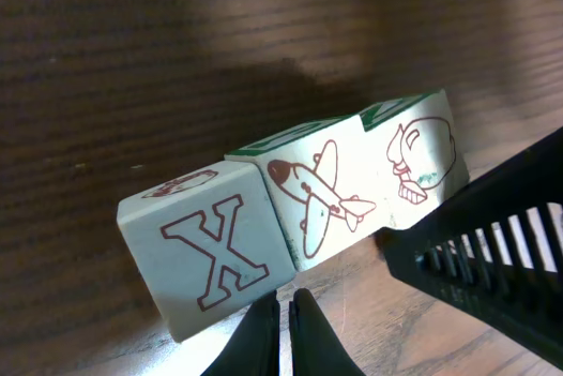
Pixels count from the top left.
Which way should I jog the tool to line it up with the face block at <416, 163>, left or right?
Right.
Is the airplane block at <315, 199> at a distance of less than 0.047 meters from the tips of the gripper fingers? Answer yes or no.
Yes.
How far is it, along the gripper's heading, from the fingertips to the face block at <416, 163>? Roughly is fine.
Around 2 centimeters.
